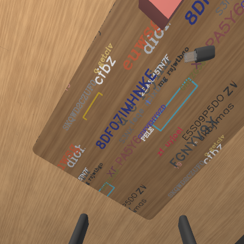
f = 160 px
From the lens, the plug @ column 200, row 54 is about 22.2 cm away.
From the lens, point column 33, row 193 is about 31.1 cm away.
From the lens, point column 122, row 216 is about 30.7 cm away.
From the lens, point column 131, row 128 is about 26.6 cm away.
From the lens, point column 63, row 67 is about 25.6 cm away.
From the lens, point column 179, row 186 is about 28.2 cm away.
